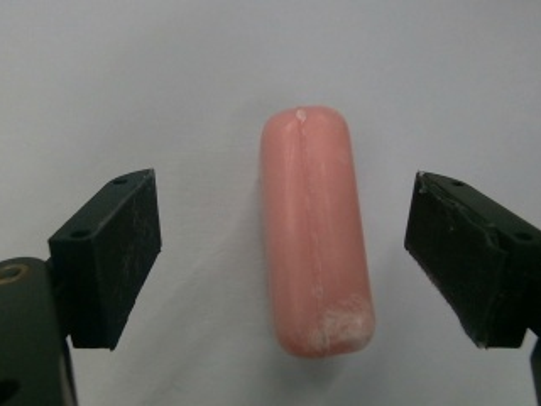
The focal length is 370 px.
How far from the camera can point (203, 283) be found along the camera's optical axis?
155mm

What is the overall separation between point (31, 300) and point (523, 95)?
0.219 m

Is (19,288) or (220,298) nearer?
(19,288)

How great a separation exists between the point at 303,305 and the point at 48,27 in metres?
0.187

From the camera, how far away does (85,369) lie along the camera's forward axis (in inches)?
5.67

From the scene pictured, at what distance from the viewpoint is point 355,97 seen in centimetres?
17.9

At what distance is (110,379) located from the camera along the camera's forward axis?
14.4 cm

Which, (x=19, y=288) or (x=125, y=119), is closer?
(x=19, y=288)

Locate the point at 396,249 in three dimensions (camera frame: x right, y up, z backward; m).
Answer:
(0.056, -0.021, -0.163)

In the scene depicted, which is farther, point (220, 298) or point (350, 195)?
point (220, 298)

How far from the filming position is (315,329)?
10.3cm

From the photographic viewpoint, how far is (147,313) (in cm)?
15.1

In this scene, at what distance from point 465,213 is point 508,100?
0.134 meters

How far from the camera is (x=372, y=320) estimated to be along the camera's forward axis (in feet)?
0.348

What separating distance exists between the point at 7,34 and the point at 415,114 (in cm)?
20.7

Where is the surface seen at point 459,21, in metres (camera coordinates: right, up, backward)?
(0.098, 0.095, -0.193)

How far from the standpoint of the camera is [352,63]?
18.4 cm

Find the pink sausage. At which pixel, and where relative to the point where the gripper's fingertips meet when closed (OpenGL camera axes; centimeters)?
(315,242), offset (1.1, -1.6, -0.1)
